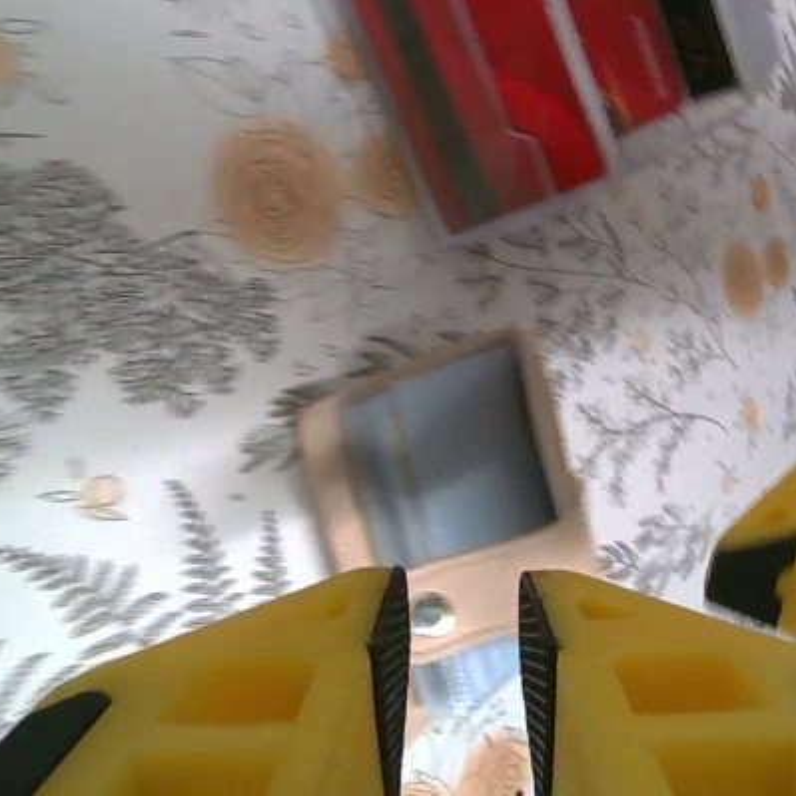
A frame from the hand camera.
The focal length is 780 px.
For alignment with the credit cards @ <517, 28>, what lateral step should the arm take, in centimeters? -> Best guess: 1.6 centimeters to the right.
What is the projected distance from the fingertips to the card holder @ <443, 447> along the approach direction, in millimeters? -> Estimated 109 millimeters.
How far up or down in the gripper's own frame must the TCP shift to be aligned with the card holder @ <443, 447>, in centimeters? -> Go 5.4 centimeters down.
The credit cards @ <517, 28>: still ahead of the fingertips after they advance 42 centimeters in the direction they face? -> no
